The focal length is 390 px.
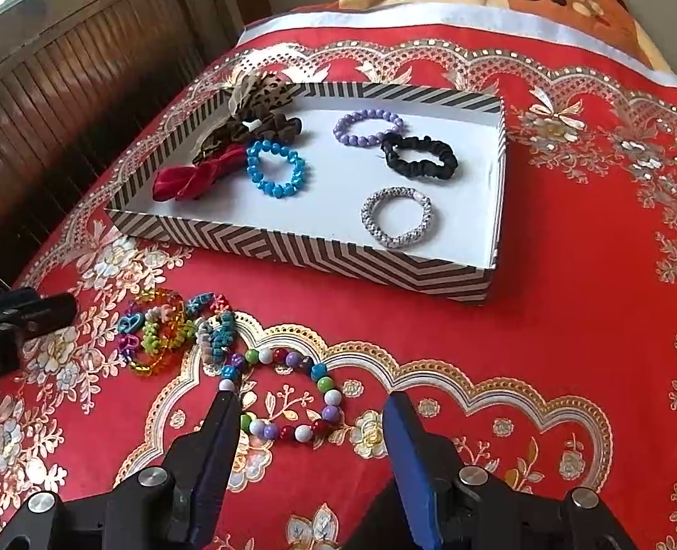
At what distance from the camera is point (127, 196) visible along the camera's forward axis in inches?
13.07

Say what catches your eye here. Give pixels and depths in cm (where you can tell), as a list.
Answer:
- red flowered cloth (584, 361): 20.1 cm
- blue bead bracelet (276, 166)
- silver bracelet (396, 217)
- striped tray (302, 250): 25.3 cm
- big-bead bracelet (290, 393)

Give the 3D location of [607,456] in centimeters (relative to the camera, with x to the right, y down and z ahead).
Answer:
(15.6, 9.7, 16.3)

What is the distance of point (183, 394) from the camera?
22.8cm

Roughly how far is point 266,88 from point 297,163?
13.2 cm

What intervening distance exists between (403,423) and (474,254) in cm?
18.3

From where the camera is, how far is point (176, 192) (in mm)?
324

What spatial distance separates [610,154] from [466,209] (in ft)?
0.66

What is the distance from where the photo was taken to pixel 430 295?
9.72 inches

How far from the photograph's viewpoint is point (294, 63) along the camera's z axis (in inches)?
19.03

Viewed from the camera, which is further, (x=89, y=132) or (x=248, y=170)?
(x=89, y=132)

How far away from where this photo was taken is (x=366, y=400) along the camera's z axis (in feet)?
0.69

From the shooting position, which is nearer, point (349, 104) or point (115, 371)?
point (115, 371)

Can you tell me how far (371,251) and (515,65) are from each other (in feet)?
1.19

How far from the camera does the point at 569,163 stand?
1.025 ft

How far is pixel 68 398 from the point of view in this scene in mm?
235

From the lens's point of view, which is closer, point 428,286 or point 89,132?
point 428,286

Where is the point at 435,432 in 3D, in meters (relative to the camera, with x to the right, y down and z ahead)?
(0.054, 0.084, 0.193)
